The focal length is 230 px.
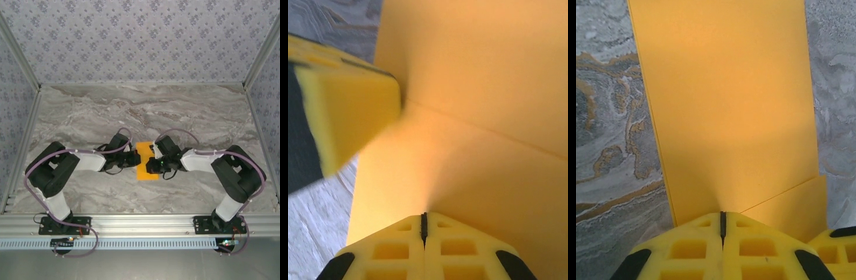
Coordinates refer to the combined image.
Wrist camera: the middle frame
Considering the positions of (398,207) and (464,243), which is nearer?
(464,243)

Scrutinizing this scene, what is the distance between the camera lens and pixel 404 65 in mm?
92

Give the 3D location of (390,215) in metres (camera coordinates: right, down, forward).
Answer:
(-0.018, 0.036, 0.108)

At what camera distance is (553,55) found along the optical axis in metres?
0.065

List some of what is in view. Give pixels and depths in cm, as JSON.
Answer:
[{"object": "paper", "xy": [497, 117], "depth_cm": 7.6}]

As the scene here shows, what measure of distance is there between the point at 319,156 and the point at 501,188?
6.0cm

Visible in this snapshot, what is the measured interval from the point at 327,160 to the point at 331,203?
7.5 centimetres

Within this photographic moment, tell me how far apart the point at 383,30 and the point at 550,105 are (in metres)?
0.071

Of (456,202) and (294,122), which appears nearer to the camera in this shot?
(294,122)

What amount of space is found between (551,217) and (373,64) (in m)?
0.091

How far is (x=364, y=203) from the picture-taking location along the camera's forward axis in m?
0.116

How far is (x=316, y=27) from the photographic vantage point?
11.8cm

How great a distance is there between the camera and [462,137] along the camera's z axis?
8.3 centimetres

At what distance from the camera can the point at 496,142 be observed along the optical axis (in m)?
0.077

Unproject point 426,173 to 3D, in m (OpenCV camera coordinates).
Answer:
(-0.001, 0.014, 0.094)

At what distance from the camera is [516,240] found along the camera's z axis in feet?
0.254

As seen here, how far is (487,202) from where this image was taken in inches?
3.20

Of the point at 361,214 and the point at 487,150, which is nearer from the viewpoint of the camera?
the point at 487,150
